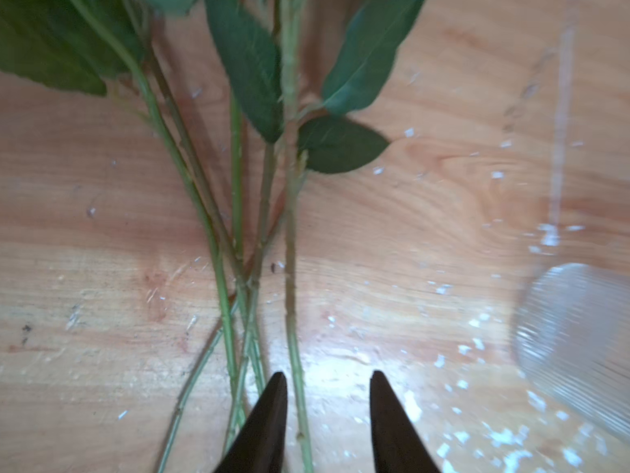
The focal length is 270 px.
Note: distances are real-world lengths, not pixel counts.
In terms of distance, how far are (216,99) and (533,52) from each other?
0.633 feet

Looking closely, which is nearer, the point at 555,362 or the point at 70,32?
the point at 70,32

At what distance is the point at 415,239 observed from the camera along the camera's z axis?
164 mm

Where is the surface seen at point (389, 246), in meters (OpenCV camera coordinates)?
(0.045, 0.005, 0.162)

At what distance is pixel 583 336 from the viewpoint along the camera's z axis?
150 mm

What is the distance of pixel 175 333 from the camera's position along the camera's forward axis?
0.491ft

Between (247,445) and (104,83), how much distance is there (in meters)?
0.148

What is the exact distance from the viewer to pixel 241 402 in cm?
15.6

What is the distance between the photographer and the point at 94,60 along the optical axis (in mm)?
117

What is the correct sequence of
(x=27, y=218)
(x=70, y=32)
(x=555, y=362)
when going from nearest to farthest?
1. (x=70, y=32)
2. (x=27, y=218)
3. (x=555, y=362)

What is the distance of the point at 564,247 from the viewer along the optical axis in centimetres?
18.0

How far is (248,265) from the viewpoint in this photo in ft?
0.494

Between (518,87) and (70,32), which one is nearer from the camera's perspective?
(70,32)

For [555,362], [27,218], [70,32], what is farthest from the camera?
[555,362]

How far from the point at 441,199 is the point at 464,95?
0.196 ft

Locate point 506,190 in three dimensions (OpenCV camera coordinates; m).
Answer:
(0.123, -0.028, 0.169)

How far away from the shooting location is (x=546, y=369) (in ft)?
0.544

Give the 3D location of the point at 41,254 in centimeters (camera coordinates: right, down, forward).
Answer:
(-13.1, 0.8, 13.7)

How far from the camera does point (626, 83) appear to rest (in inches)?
6.84

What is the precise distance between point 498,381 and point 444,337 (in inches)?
2.12

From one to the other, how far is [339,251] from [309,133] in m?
0.063

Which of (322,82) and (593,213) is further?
(593,213)

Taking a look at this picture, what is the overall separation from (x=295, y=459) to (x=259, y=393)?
0.047 metres
